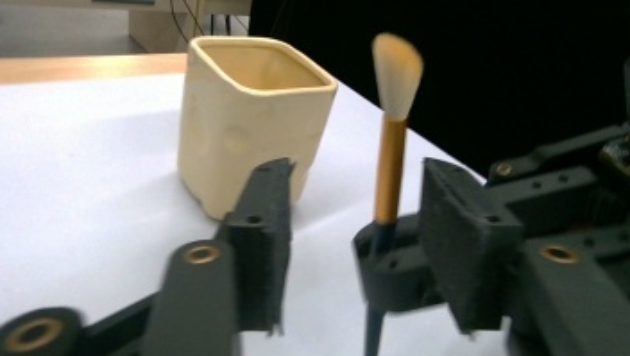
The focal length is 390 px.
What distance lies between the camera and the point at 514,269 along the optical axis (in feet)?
0.234

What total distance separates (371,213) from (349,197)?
24 mm

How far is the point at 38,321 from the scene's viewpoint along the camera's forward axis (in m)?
0.060

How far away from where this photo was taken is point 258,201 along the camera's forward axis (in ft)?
0.275

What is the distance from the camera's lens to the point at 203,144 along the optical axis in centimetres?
24.8

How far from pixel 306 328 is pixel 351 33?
41.99 inches

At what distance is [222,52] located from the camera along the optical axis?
10.52 inches

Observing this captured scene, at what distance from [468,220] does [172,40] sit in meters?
1.688

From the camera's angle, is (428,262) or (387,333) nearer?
(428,262)

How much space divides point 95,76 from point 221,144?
278 mm

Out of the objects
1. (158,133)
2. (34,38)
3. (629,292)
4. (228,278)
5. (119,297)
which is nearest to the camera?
(228,278)

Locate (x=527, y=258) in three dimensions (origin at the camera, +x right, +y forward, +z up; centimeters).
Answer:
(3.7, 6.8, -1.4)

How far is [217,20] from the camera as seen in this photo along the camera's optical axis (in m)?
1.622

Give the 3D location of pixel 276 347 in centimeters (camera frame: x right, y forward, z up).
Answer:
(-2.1, 21.5, -9.4)

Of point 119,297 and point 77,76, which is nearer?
point 119,297

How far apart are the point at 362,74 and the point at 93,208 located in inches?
39.81

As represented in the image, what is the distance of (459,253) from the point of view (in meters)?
0.080

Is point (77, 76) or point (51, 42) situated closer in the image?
point (77, 76)

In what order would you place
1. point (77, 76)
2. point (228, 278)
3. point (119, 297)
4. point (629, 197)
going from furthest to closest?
point (77, 76) → point (119, 297) → point (629, 197) → point (228, 278)

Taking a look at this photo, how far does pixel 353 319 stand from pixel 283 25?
1255 mm

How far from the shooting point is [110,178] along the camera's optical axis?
28.1 centimetres

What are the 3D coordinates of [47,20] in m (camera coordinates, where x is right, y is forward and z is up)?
(-1.207, 1.713, 0.711)

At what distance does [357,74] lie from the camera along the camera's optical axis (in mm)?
1178
